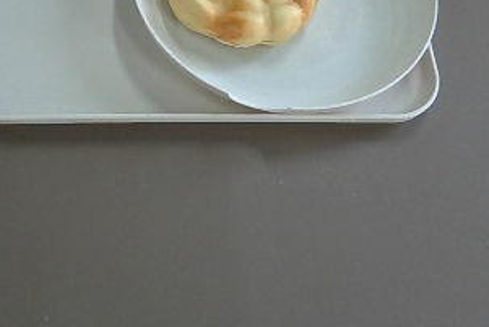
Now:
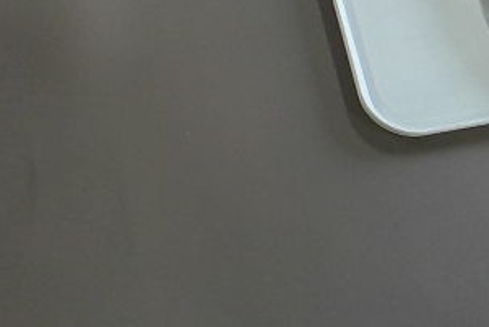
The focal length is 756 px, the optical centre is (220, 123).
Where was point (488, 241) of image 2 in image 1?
[32, 244]
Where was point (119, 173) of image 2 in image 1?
out of view
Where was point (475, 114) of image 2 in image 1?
[66, 114]
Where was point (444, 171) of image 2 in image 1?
[12, 166]
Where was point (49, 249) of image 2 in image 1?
out of view
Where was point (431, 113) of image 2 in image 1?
[19, 105]
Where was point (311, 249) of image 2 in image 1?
out of view
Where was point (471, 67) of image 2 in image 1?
[80, 68]
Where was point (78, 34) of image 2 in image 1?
out of view
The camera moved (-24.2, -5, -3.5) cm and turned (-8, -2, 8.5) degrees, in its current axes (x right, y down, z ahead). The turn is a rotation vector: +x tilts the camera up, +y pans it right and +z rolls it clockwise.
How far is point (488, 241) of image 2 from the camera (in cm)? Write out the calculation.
In image 1: (32, 244)
Lens distortion: small
Without the rotation = (32, 244) rotated by (8, 2, -8.5) degrees = (74, 161)
Disparity in x = 74 - 488 = -414 px
Pixels from centre = 74 - 220 = -146 px
Depth = (focal length · move right - pixels from centre · move ahead) / disparity = (756 · (-24.2) - (-146) · (-3.5)) / (-414) = (-18295.2 - 511) / (-414) = -18806.2 / (-414) = 45.4 cm
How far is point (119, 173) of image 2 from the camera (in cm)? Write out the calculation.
In image 1: out of view, so can't triangulate
Estimated depth ≈ 46.7 cm
